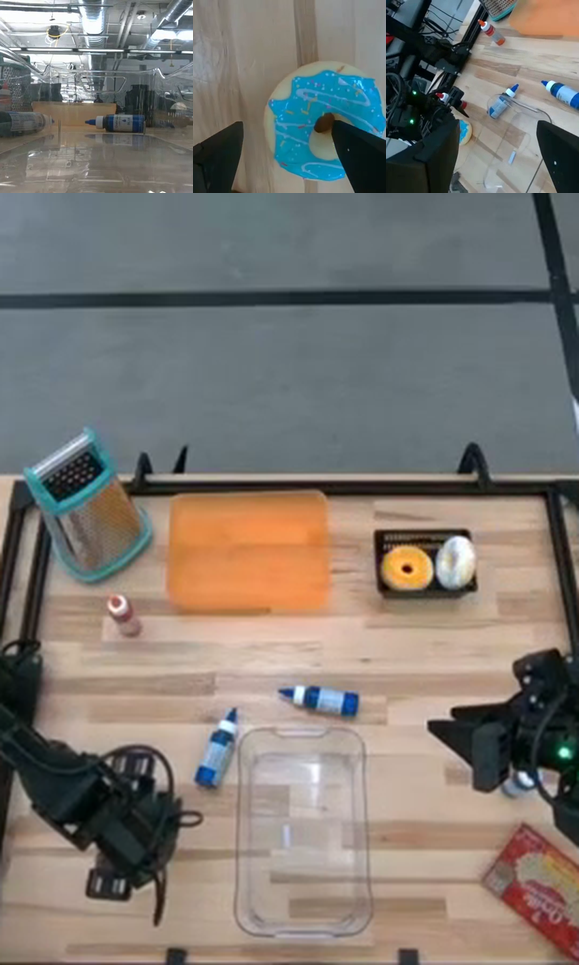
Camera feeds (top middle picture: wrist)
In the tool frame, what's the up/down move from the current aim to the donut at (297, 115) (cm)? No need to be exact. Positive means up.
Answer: +1
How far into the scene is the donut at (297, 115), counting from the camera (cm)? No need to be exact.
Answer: 10
